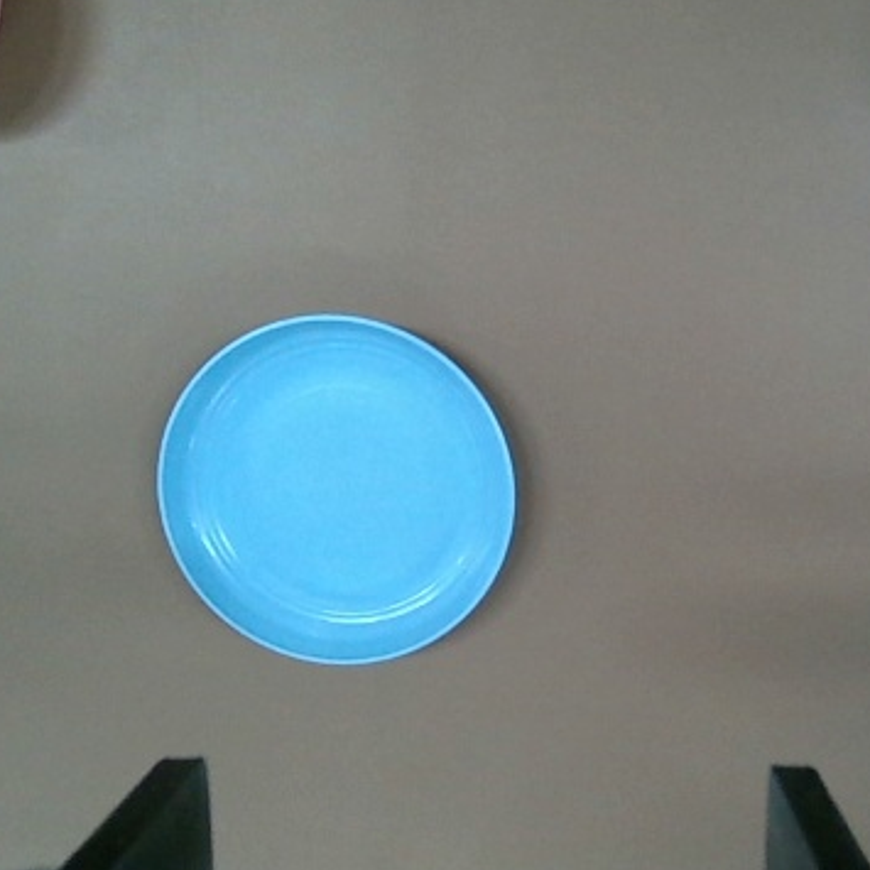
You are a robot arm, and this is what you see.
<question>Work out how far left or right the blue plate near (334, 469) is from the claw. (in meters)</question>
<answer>0.114 left</answer>
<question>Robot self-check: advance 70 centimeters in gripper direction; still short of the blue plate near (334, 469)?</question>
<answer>no</answer>
